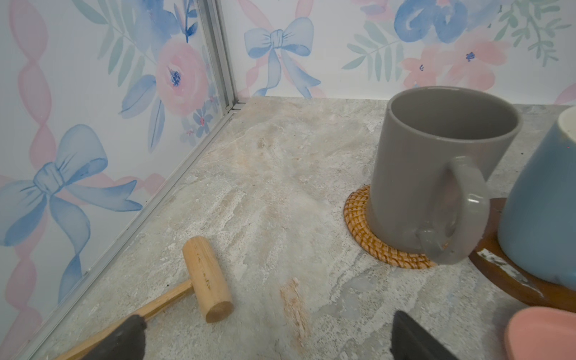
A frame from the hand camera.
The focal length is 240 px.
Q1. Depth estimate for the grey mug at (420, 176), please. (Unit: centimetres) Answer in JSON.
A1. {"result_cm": 18.1}

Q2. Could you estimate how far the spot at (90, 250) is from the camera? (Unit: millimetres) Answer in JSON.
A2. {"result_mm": 289}

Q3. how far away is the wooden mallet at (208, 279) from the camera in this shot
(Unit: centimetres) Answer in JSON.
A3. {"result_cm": 19.8}

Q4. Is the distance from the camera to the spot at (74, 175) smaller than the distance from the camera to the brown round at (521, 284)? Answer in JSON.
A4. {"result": false}

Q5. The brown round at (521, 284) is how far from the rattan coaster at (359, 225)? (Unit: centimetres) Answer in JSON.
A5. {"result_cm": 12.4}

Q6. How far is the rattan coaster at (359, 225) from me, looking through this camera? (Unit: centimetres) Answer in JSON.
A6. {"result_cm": 26.1}

